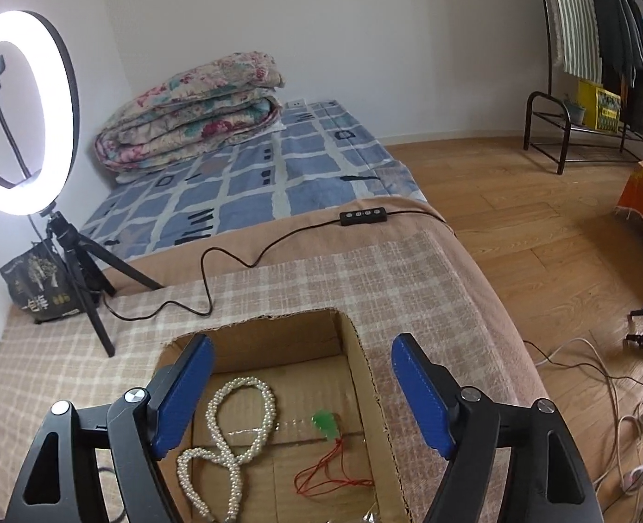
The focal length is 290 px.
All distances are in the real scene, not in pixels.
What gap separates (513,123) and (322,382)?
1941 millimetres

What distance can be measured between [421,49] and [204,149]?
117.9 cm

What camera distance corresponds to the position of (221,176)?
0.71m

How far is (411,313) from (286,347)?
130 mm

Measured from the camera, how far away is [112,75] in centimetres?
87.7

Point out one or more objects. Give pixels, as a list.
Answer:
- looped pearl necklace (225, 440)
- red cord (332, 454)

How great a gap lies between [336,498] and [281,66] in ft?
4.88

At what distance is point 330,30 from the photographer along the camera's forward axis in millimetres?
1023

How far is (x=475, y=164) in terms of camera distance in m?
1.18

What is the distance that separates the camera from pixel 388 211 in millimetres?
420

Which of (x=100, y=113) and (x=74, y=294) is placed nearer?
(x=74, y=294)

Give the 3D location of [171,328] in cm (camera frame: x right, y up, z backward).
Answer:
(-18.7, -8.5, -31.7)

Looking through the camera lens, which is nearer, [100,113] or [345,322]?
[345,322]

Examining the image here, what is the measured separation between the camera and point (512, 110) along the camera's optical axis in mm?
1302

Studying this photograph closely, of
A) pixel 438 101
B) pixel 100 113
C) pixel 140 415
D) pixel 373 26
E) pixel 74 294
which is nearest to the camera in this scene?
pixel 140 415

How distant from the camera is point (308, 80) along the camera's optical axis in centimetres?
119.4

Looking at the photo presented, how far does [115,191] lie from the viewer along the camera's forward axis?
0.90m

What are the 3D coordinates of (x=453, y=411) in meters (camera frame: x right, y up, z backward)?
(0.039, -0.043, -0.068)
